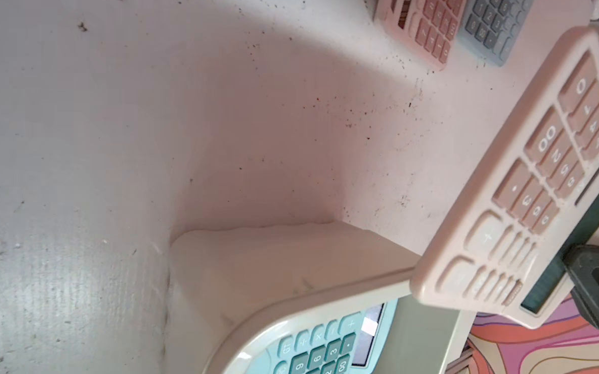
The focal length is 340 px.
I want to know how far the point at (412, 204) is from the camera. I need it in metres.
The point at (412, 204) sits about 0.412 m away.
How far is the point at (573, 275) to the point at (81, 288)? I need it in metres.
They're about 0.319 m apart.
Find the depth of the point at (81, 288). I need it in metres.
About 0.242 m.
